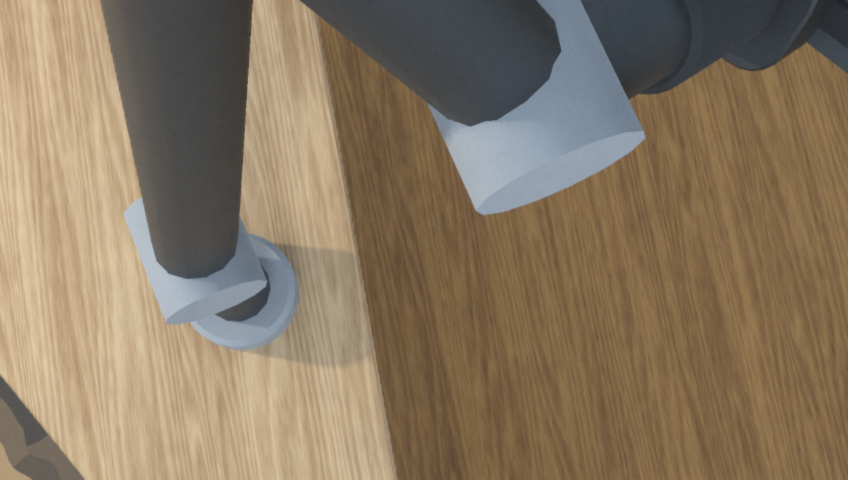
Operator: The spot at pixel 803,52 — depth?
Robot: Estimated at 1626 mm.
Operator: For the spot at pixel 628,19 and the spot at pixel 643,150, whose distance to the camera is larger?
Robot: The spot at pixel 643,150 is further.
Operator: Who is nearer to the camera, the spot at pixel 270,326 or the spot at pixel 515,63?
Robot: It's the spot at pixel 515,63.
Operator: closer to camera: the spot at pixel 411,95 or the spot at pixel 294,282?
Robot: The spot at pixel 294,282 is in front.
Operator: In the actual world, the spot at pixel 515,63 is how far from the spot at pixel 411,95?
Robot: Roughly 1266 mm in a straight line.
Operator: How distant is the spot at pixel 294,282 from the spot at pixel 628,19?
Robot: That's roughly 471 mm.
